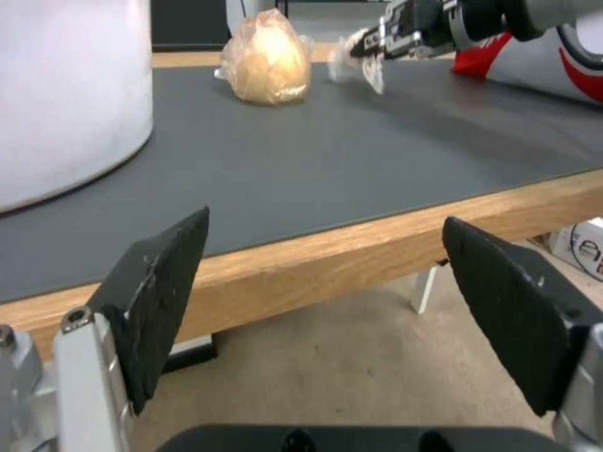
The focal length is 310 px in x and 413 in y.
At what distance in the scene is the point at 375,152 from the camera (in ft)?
0.788

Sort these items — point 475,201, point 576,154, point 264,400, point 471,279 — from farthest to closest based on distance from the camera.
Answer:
point 264,400 → point 576,154 → point 475,201 → point 471,279

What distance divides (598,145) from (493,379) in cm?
93.8

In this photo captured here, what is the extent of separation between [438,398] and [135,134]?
1.038 metres

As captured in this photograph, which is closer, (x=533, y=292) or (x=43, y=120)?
(x=533, y=292)

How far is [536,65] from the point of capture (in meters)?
0.395

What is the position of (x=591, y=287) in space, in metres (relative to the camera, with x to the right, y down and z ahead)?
(1.279, 0.199, 1.326)

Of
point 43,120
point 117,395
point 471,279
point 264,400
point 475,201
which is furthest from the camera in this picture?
point 264,400

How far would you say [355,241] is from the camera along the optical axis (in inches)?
6.36

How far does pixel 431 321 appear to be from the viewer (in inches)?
47.28

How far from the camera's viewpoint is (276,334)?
1135mm

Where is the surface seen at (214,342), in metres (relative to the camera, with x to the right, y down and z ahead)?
(-0.304, 0.306, 1.074)

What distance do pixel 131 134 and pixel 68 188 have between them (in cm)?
4.4

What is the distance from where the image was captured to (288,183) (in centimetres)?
19.6

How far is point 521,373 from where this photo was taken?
0.086 metres

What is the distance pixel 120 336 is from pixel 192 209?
0.099m

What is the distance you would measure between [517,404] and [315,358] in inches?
25.62

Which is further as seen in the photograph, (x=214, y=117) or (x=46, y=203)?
(x=214, y=117)

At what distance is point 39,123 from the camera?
0.146 meters

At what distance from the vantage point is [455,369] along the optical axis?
1036 mm

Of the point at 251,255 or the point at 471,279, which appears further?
the point at 251,255

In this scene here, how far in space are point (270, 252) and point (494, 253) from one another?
3.71 inches

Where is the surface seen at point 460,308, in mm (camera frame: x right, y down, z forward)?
(662, 254, 1258)
